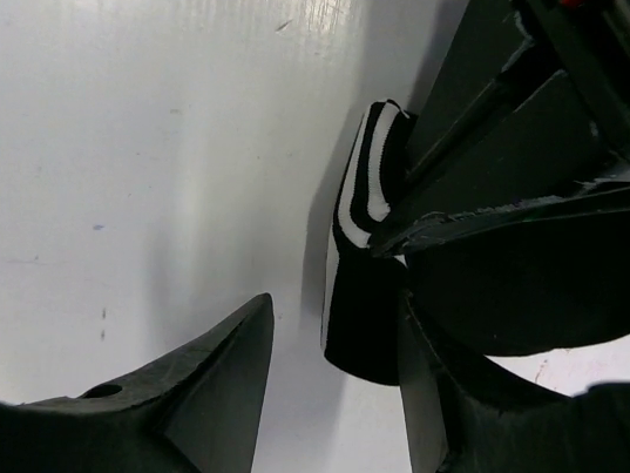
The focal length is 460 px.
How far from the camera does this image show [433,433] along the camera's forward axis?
7.6cm

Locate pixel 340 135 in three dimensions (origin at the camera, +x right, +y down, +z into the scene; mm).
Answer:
(8, -32, 148)

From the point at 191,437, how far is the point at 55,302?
9.4 cm

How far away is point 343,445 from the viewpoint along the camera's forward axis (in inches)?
7.59

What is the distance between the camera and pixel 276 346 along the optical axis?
0.169 meters

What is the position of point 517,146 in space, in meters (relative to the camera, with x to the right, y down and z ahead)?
(0.040, -0.018, 0.089)

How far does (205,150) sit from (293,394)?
9.8cm

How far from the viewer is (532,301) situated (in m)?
0.178

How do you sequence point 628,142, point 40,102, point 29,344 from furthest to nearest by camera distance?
point 29,344
point 40,102
point 628,142

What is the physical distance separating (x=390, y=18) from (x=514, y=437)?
5.00 inches

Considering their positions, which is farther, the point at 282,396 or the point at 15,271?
the point at 282,396

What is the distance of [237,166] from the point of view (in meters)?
0.145

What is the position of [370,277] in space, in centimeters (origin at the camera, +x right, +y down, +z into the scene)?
(1.8, 1.3, 14.9)

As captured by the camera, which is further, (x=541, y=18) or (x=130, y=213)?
(x=130, y=213)

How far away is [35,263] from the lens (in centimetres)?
14.2

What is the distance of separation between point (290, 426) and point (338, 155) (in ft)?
0.357

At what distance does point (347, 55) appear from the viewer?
14.0cm

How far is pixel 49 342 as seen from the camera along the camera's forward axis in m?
0.152

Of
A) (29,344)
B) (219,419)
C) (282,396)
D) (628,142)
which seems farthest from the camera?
(282,396)

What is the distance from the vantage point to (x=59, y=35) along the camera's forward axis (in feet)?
0.407

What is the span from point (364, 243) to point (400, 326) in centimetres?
2.8

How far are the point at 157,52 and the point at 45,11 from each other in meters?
0.027
